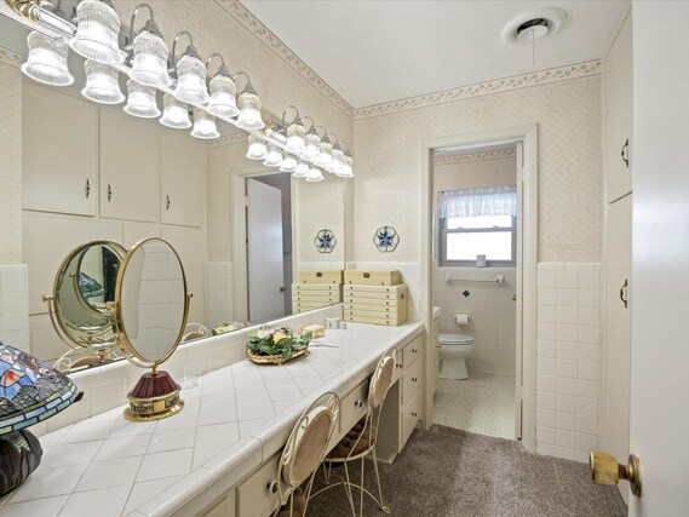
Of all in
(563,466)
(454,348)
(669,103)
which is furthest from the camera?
(454,348)

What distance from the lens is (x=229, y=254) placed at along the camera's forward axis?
154cm

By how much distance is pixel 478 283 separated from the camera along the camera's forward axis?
3.78 m

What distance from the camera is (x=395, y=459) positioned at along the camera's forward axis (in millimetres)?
2109

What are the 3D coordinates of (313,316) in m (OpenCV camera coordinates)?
(-0.20, 0.37, 2.23)

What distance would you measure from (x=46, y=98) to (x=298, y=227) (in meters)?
1.41

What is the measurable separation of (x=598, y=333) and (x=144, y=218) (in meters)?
2.46

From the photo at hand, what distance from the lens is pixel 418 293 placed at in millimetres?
2560

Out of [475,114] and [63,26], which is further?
[475,114]

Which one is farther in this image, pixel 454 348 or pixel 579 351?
pixel 454 348

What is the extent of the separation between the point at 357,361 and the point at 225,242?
79 cm

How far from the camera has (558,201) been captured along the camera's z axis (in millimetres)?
2201

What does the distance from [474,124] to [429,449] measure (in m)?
2.19

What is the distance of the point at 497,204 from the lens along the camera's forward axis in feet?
12.2

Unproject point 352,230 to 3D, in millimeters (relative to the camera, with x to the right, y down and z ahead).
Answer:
(66, -221, 2773)

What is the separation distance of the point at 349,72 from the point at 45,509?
7.76 ft

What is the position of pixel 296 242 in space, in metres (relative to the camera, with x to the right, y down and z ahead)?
(-0.31, -0.10, 2.22)

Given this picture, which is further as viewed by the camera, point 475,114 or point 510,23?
point 475,114

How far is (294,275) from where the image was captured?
2.17 meters

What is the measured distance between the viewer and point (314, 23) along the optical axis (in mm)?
1765

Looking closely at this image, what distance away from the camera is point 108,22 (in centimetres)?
100

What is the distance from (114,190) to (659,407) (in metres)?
1.41

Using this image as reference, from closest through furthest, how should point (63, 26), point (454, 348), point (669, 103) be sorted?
point (669, 103), point (63, 26), point (454, 348)
